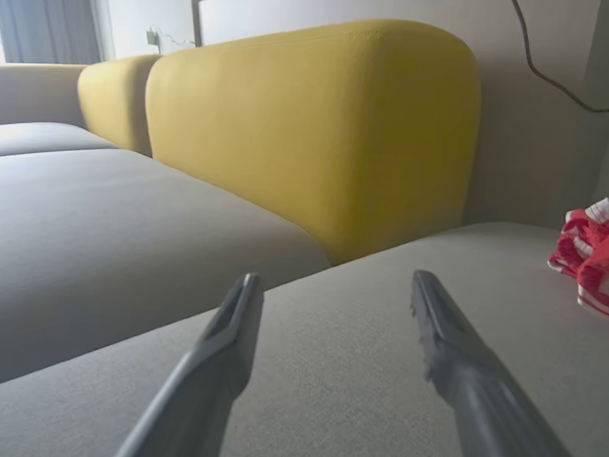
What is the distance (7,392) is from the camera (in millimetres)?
265

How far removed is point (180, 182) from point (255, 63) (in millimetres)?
304

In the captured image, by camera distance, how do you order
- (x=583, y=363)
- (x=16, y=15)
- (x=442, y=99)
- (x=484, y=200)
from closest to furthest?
(x=583, y=363) < (x=442, y=99) < (x=484, y=200) < (x=16, y=15)

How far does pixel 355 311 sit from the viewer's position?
0.327 meters

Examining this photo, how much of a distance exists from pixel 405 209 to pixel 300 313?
0.387m

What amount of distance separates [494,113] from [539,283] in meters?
0.438

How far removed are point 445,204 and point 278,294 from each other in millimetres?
464

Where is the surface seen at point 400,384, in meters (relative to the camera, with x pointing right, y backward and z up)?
(0.063, -0.236, -0.101)

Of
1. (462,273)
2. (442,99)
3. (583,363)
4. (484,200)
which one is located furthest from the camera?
(484,200)

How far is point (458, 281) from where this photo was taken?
378 millimetres

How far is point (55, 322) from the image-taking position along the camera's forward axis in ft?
1.365

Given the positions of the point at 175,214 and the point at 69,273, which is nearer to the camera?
the point at 69,273

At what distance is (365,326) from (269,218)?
1.316 feet

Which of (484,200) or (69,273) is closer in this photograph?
(69,273)

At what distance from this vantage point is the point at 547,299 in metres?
0.336

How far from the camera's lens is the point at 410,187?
2.128ft

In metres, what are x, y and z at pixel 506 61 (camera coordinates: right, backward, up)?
(0.360, -0.656, 0.299)

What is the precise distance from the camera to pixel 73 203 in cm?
70.8

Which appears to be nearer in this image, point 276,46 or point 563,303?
point 563,303

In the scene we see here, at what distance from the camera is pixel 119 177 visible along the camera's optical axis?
89.8cm

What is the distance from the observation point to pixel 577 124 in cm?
58.3

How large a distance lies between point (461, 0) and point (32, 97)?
93.53 inches

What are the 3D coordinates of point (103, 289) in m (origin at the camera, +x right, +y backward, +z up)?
(-0.235, -0.454, -0.071)
